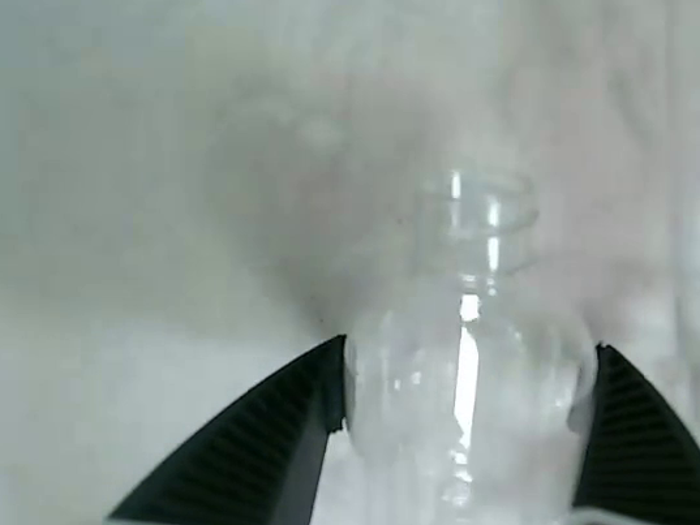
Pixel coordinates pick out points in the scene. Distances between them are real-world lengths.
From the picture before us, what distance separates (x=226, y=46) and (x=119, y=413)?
87mm

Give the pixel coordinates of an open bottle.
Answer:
(471, 302)

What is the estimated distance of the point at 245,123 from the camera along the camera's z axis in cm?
10.7

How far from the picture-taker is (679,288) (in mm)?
116

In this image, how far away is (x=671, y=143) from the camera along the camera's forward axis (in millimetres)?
103

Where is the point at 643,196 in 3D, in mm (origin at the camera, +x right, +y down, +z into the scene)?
(56, -13, 109)

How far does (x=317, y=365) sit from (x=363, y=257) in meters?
0.024

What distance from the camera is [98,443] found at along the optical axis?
0.144m

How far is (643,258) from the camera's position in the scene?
115 mm

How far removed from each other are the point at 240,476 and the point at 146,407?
0.054 metres

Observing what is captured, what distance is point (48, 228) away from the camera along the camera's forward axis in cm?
11.8

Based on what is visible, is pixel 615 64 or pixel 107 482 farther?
pixel 107 482

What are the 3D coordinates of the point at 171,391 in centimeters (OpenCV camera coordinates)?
(-4.0, 2.9, 13.5)

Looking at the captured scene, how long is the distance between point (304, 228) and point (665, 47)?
0.232 ft

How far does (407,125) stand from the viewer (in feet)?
0.347

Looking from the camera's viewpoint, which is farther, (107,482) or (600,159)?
(107,482)

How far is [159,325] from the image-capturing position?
0.127m
